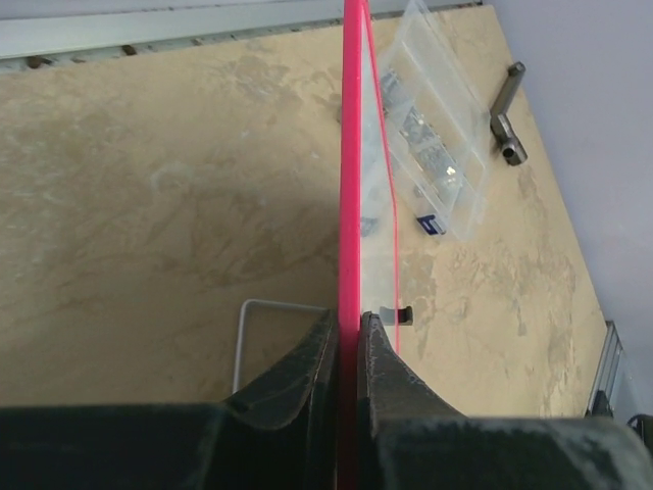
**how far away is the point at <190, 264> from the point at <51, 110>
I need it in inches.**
It's about 4.6 in.

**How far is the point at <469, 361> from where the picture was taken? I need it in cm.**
Roughly 50.3 cm from the viewpoint.

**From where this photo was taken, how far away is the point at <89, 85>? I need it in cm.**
About 28.3 cm.

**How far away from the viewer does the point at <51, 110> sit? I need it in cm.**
I'd say 26.7 cm.

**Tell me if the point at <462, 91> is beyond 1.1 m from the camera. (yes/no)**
No.

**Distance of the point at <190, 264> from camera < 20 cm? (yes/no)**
No.

